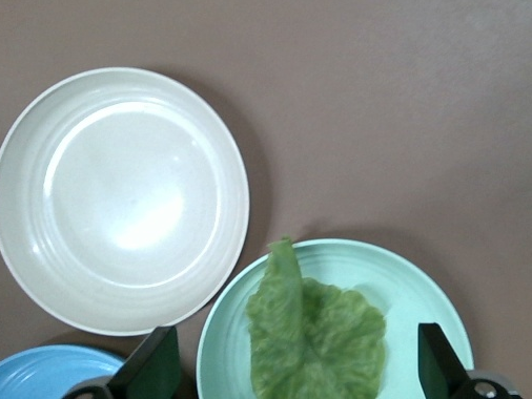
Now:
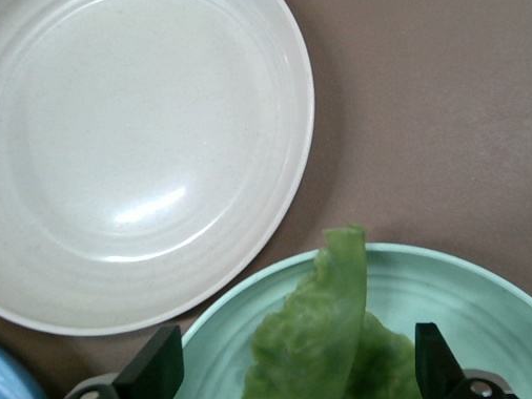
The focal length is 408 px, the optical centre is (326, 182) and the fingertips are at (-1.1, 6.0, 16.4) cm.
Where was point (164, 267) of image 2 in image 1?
[183, 281]
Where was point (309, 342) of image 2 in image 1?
[276, 304]
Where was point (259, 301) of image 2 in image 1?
[245, 287]
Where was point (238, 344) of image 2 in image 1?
[240, 313]
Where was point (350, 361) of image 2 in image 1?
[300, 308]
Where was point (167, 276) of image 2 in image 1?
[187, 286]
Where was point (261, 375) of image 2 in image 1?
[256, 327]
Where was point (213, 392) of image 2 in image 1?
[233, 342]
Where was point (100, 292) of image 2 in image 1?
[150, 305]
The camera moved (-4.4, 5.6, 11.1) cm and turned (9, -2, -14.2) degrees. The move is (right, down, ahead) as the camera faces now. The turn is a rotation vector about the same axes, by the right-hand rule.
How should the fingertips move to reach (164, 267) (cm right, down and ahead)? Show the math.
In image 1: (183, 281)
Lens distortion: small
Without the rotation = (183, 281) rotated by (-9, 2, 14.2) degrees = (164, 311)
Parallax in y = 311 − 267 = 44 px
Pixels from centre = 311 − 182 = 129 px
Depth = (focal length × move down − pixels from centre × move ahead) / parallax = (408 × 5.6 − 129 × 11.1) / 44 = (2284.8 − 1431.9) / 44 = 852.9 / 44 = 19.4 cm
Right of the camera = (x − centre x) × depth / focal length = (164 − 326) × 19.4 / 408 = -7.7 cm
Down from the camera = (y − centre y) × depth / focal length = (267 − 182) × 19.4 / 408 = 4.0 cm
Offset = (right, down, depth) − fingertips = (-7.7, 4.0, 19.4) − (-1.1, 6.0, 16.4) = (-6.6, -2.0, 3.0) cm
Between the fingers? no
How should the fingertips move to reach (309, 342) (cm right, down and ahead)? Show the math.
In image 1: (276, 304)
Lens distortion: small
Without the rotation = (276, 304) rotated by (-9, 2, 14.2) degrees = (250, 361)
Parallax in x = 250 − 309 = -59 px
Pixels from centre = 250 − 326 = -76 px
Depth = (focal length × move right − pixels from centre × move ahead) / parallax = (408 × (-4.4) − (-76) × 11.1) / (-59) = (-1795.2 − (-843.6)) / (-59) = -951.6 / (-59) = 16.1 cm
Right of the camera = (x − centre x) × depth / focal length = (309 − 326) × 16.1 / 408 = -0.7 cm
Down from the camera = (y − centre y) × depth / focal length = (342 − 182) × 16.1 / 408 = 6.3 cm
Offset = (right, down, depth) − fingertips = (-0.7, 6.3, 16.1) − (-1.1, 6.0, 16.4) = (0.4, 0.3, -0.3) cm
Between the fingers? yes
